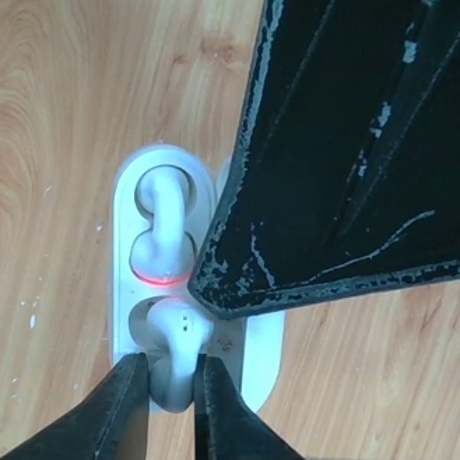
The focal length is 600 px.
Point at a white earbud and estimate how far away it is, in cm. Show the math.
Pixel: (161, 249)
Endpoints: (162, 167), (162, 284)
Size in the image = 284 - 167 = 117 px
Real size ≈ 2.7 cm
Distance = focal length * real size / size in the image = 600 * 2.7 / 117 = 13.8 cm
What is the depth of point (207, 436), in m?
0.094
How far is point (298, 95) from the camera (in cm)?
10.0
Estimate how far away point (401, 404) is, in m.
0.561
